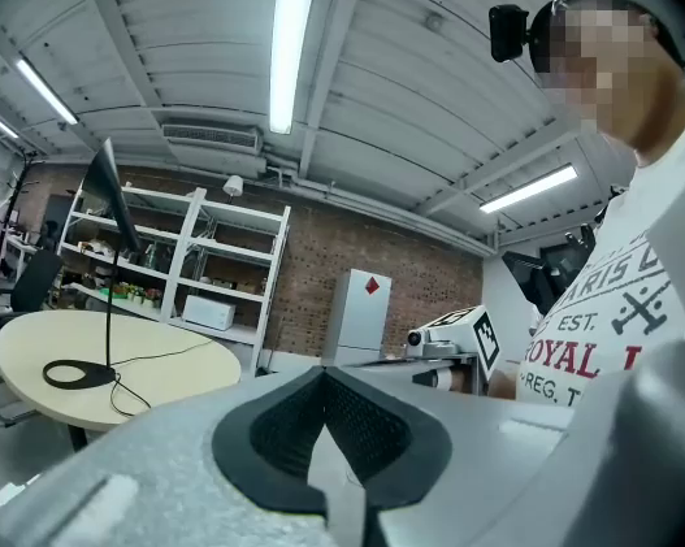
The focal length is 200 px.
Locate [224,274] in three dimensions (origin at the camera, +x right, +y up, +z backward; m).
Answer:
(-1.485, -0.016, -2.202)

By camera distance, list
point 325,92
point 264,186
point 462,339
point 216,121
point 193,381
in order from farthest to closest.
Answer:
point 264,186 → point 216,121 → point 325,92 → point 193,381 → point 462,339

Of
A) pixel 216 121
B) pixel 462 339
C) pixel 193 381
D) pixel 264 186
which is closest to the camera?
pixel 462 339

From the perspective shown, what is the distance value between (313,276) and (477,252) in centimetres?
298.7

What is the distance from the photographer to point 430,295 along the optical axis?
10.326ft

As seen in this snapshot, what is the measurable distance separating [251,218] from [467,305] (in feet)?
12.61

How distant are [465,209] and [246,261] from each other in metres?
3.31

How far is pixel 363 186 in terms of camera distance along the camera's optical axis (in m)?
2.79

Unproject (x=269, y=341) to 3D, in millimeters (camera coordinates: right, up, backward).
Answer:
(-925, -880, -2336)

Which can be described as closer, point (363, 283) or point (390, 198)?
point (363, 283)

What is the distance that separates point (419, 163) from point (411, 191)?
598 mm

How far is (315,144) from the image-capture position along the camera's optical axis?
207.6 cm

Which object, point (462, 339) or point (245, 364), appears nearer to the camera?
point (462, 339)

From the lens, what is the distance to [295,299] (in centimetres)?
249.7

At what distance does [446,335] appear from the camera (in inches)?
8.76

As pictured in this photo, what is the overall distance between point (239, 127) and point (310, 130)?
3.022 ft

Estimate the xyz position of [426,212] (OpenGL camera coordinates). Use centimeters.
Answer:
(128.0, 91.1, -281.0)

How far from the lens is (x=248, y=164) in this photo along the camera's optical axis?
206.8cm

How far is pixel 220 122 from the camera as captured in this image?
1.70 m

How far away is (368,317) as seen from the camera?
2.12 m

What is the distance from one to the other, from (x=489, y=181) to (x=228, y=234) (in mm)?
3234

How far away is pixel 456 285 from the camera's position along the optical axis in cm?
336.1

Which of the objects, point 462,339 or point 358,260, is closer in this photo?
point 462,339
